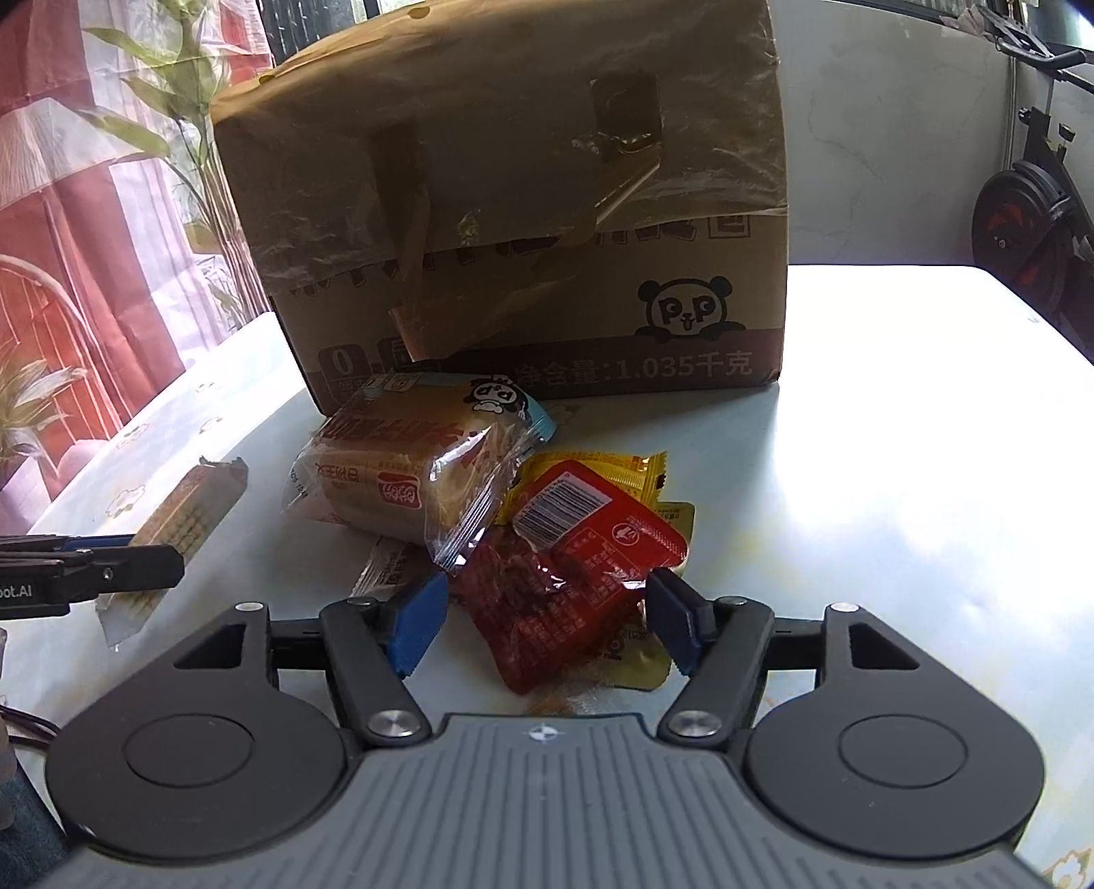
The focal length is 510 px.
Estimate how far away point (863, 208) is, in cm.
123.7
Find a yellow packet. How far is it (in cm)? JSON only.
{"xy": [640, 476], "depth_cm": 20.4}
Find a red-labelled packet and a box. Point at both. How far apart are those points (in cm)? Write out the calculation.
Red-labelled packet: pixel (548, 585), depth ≈ 15.5 cm
Box: pixel (541, 193), depth ≈ 21.1 cm
Offset across the image ≈ 15.8 cm
Depth offset = 21.1 − 15.5 = 5.6 cm
Total distance = √(offset across the image² + depth offset²) = √(15.8² + 5.6²) = 16.8 cm
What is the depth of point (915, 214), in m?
1.195
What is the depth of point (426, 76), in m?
0.178
